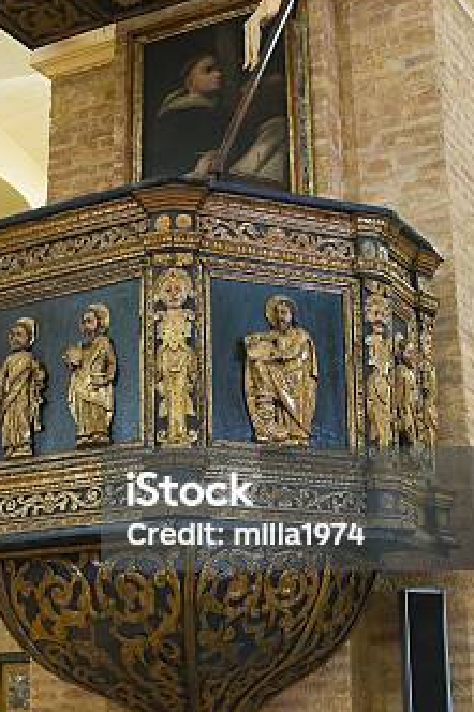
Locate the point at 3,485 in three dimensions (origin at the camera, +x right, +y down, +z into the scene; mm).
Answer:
(-762, 423, 4524)

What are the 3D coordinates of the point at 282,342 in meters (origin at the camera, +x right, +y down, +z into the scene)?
(0.15, -0.05, 4.48)

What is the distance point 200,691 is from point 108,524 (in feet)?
2.74

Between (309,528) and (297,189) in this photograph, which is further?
(297,189)

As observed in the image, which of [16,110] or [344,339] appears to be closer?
[344,339]

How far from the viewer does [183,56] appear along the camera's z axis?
6.14m

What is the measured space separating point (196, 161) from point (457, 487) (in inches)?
72.0

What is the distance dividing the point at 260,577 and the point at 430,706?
87 centimetres

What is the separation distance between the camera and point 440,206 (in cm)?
554

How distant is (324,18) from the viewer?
19.3ft

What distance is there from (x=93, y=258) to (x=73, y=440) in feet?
2.01

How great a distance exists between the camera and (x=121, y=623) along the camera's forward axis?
4515 mm

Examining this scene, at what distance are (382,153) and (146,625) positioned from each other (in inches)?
89.2

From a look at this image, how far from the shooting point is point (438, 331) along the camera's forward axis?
544 cm

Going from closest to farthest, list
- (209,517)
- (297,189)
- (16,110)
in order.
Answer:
(209,517) → (297,189) → (16,110)

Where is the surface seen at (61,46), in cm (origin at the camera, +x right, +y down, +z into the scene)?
(-83, -147, 650)

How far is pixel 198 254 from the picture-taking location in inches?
175

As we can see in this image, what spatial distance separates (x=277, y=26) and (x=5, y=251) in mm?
1502

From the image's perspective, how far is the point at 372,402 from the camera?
4560 mm

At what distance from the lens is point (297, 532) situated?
4334 mm

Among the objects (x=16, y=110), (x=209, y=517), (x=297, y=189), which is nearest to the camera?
(x=209, y=517)

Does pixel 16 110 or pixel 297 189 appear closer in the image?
pixel 297 189

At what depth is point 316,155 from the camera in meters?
5.65
